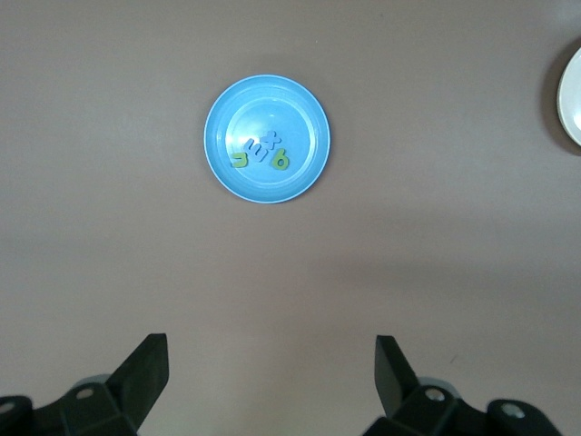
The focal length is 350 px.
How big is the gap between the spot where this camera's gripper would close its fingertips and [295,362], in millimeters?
510

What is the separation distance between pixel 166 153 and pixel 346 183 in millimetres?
303

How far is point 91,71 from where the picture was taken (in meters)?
0.56

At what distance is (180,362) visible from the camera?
636mm

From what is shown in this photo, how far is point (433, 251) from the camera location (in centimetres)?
60.8

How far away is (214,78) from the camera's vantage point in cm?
56.5

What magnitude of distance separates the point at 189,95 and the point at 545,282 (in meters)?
0.69

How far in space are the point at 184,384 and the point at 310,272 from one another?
0.31 meters

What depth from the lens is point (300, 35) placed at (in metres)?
0.56

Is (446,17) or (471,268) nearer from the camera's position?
(446,17)

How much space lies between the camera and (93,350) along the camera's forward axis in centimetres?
63.1

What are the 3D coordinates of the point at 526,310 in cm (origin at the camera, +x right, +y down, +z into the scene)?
(41.8, 15.8, 62.4)

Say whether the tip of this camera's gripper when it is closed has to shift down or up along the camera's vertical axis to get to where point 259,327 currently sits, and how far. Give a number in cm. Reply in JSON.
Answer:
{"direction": "down", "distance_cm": 12.6}

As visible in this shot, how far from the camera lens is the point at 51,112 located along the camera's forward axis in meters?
0.57

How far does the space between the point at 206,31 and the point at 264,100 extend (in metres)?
0.14

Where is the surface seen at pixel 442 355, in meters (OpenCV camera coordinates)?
(0.271, 0.243, 0.636)

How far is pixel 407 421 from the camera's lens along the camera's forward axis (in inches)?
3.50

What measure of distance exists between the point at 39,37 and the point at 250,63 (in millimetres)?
336

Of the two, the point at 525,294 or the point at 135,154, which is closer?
the point at 135,154

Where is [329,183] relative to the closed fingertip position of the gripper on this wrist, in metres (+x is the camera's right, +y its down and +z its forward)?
(0.071, -0.127, 0.425)

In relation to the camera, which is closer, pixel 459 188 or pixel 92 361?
pixel 459 188

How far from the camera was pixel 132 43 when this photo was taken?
0.56 meters

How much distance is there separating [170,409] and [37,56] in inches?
25.38

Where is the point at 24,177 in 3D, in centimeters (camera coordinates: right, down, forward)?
(-45.1, -7.4, 58.6)

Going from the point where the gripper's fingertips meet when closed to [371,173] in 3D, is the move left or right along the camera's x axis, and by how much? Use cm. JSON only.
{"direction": "right", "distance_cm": 14.1}
